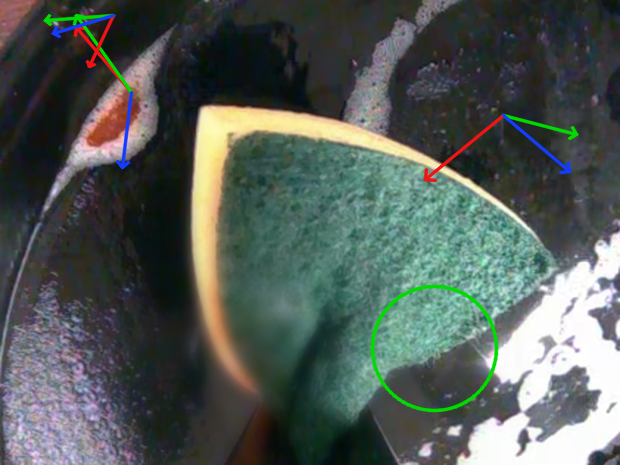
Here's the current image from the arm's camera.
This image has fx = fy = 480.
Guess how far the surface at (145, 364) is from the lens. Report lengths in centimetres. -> About 12.3 cm.
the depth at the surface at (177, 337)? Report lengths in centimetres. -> Roughly 12.3 cm.
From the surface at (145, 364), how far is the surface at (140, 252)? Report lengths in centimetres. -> It comes to 3.0 cm.
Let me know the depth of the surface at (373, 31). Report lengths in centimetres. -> Estimated at 11.2 cm.
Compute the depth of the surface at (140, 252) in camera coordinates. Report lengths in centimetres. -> Roughly 11.7 cm.
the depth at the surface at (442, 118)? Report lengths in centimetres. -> 12.0 cm from the camera.
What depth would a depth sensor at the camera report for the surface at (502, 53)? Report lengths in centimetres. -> It's 11.8 cm away.
